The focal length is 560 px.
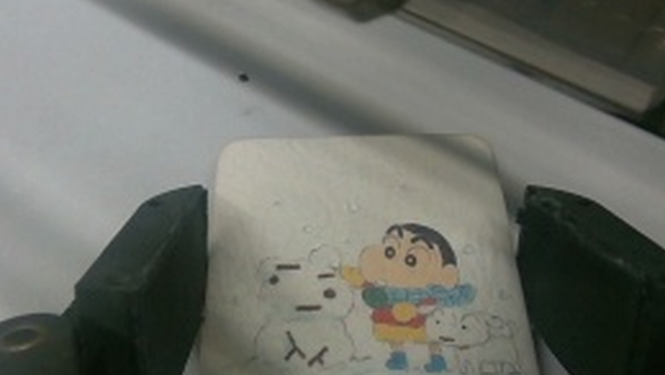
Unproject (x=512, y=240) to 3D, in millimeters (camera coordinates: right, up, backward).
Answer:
(29, -9, -92)

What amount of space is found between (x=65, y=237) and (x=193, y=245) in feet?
0.143

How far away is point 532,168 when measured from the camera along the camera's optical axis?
122 millimetres

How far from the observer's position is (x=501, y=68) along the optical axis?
136 millimetres

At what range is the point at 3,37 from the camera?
0.139 m

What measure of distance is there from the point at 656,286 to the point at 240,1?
0.387 ft

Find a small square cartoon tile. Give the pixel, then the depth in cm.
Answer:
(365, 278), 8.7 cm

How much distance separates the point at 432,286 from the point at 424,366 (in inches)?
0.48

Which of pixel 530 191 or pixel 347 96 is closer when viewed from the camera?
pixel 530 191

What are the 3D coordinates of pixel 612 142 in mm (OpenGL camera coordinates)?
(62, 10, -125)

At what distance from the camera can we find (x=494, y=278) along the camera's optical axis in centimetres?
8.8

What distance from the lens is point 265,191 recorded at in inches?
3.74

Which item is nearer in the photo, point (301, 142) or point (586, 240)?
point (586, 240)

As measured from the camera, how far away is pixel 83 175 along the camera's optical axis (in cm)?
11.9

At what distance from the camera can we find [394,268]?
0.088 m

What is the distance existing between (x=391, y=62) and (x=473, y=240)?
6.0cm

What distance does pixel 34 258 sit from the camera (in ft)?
0.358

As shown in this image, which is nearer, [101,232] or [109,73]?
[101,232]
